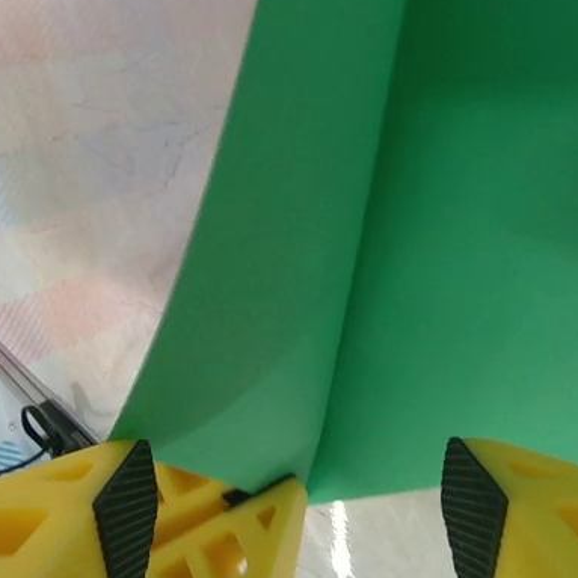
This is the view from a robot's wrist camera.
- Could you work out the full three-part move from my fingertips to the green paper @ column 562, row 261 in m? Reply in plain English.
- 0.055 meters right, 0.016 meters up and 0.040 meters forward to get there.
